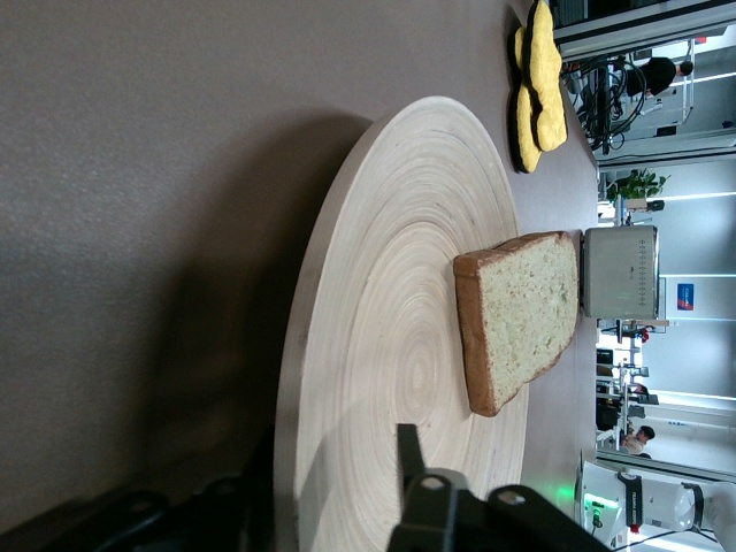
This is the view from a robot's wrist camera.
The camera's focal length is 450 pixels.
- At which pixel can you see the bread, and how far away, in inches?
- (522, 316), 13.0 inches
- Tell me if the spot at pixel (423, 60) is farther away than the spot at pixel (262, 268). Reply YES or NO.
- YES
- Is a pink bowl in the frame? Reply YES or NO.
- NO
- what is distance between the spot at pixel (117, 288) and the spot at pixel (243, 528)
(in inches) Tell me briefly.
- Best guess: 2.9 inches.
- Where in the image do you see the round light-wood plate, and how far from the camera (in inches)?
- (391, 230), 8.5 inches
